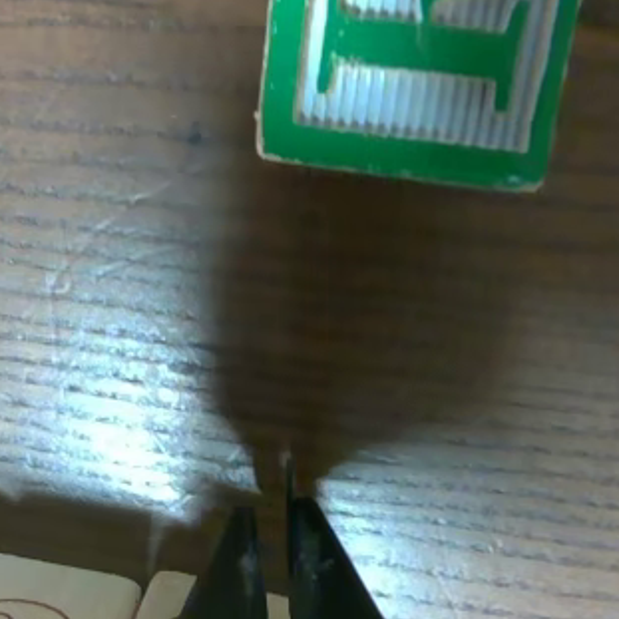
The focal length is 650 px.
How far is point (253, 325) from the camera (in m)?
0.100
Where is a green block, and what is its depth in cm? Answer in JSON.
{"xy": [416, 52], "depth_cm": 6.0}
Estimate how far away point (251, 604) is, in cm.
6.4
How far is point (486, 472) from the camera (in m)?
0.103
